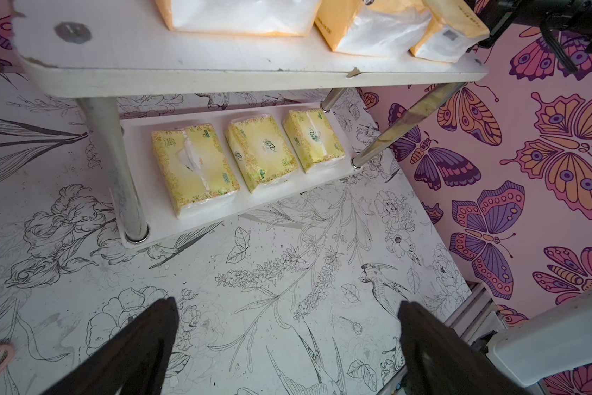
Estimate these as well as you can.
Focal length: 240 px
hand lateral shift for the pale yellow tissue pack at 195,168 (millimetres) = left 135
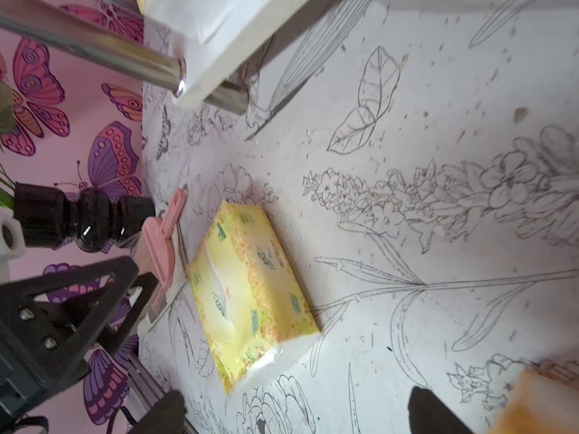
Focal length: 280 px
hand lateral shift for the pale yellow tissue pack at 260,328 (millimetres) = left 27
